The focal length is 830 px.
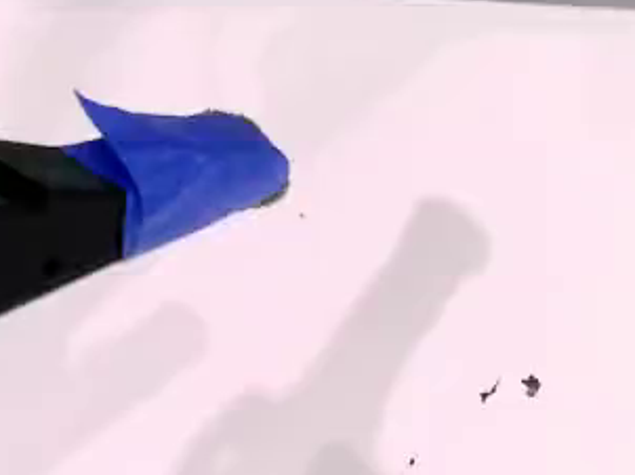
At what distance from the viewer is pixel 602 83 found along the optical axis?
5.05 inches

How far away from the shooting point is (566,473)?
0.375ft

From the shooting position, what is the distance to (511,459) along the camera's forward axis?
0.387 ft

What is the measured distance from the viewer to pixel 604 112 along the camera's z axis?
127mm

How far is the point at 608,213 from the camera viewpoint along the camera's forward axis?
0.400 feet

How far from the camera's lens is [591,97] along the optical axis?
0.128 m

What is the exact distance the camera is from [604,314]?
4.66 inches

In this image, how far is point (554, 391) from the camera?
118mm
